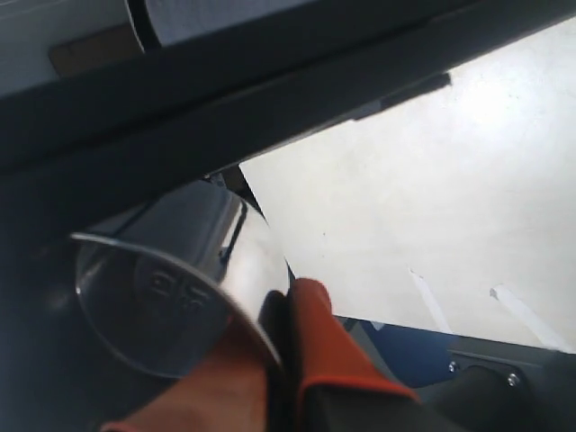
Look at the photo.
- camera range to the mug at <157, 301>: 5 inches
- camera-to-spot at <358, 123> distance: 17 inches
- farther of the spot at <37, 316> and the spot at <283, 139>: the spot at <37, 316>
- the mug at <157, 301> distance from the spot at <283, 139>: 3 inches
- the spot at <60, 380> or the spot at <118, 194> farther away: the spot at <60, 380>
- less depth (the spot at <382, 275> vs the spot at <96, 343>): the spot at <96, 343>
